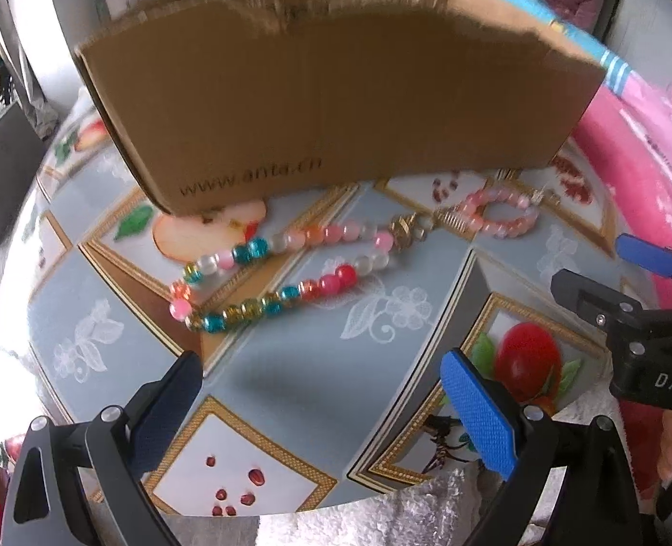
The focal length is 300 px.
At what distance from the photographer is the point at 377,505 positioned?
0.323ft

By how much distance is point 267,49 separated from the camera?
3.27 inches

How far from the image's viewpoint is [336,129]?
0.427 feet

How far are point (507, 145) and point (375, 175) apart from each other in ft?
0.327

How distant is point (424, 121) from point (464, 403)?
0.438 feet

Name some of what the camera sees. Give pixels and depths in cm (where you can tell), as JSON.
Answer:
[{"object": "cardboard box", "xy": [334, 105], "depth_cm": 11.6}, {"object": "counter", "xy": [272, 360], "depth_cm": 12.5}, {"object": "multicoloured bead necklace", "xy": [281, 273]}, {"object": "patterned tabletop", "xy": [301, 389], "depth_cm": 12.0}]

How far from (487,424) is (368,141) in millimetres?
136

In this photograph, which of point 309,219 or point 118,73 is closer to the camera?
point 118,73

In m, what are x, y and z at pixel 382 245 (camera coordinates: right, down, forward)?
(0.024, -0.014, 0.148)

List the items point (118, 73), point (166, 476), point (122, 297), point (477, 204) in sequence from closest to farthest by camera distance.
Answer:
1. point (118, 73)
2. point (166, 476)
3. point (122, 297)
4. point (477, 204)

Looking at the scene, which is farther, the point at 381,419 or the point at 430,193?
the point at 430,193

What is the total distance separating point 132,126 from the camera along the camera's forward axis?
92 millimetres

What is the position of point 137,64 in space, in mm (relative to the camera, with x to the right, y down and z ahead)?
(-70, -76, 68)

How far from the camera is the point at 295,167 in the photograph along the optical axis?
0.147 metres

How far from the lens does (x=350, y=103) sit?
0.117 meters

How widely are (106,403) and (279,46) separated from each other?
0.179 metres

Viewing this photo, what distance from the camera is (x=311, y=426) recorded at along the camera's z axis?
0.113m

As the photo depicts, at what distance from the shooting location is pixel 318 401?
0.118m
